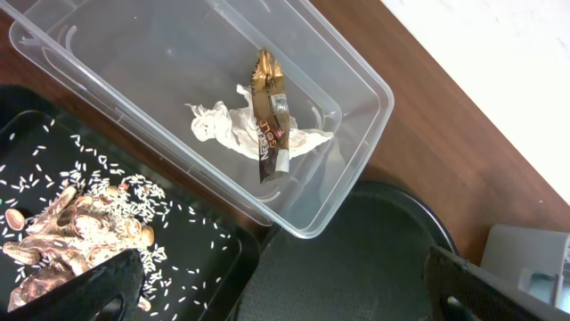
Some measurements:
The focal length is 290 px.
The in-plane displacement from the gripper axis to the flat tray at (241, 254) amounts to 1.9 inches left and 6.5 inches down.
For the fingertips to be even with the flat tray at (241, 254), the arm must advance 6.8 inches.
